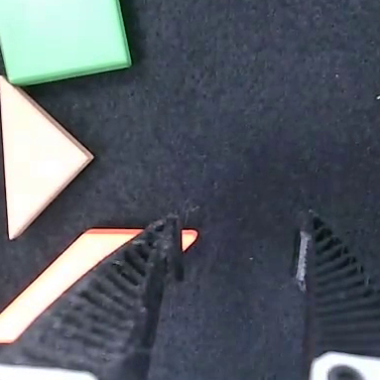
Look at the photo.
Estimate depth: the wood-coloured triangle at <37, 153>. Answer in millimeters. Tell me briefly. The wood-coloured triangle at <37, 153> has a depth from the camera of 138 millimeters.
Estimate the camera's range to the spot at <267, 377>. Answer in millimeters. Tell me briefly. Along the camera's viewing axis, the spot at <267, 377> is 156 millimeters out.
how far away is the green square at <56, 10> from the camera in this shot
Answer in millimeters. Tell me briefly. The distance from the camera to the green square at <56, 10> is 132 millimeters.
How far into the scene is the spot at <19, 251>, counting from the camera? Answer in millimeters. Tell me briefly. In camera coordinates, the spot at <19, 251> has a depth of 150 millimeters.
